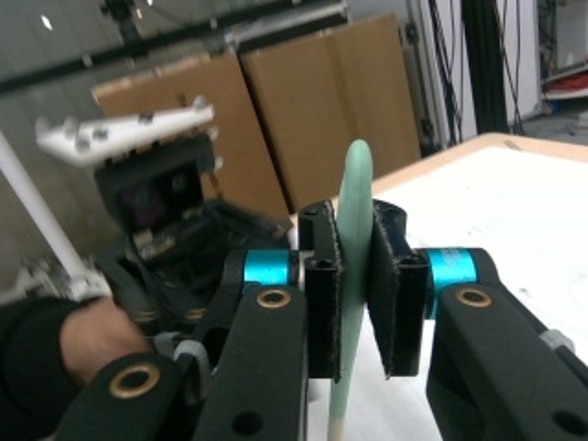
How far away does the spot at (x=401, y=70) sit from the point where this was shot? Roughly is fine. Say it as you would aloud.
one thousand nine hundred fifty-four millimetres
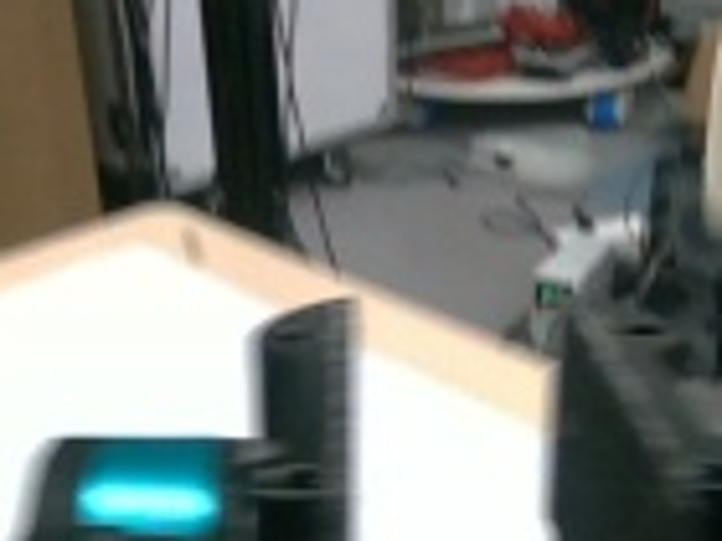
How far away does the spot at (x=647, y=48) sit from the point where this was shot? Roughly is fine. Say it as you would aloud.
three thousand two hundred eighty-two millimetres
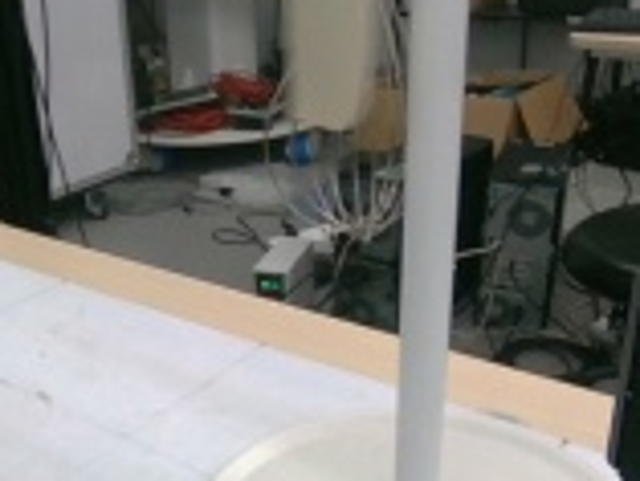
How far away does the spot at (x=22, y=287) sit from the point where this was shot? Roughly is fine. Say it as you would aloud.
six hundred eighty-one millimetres
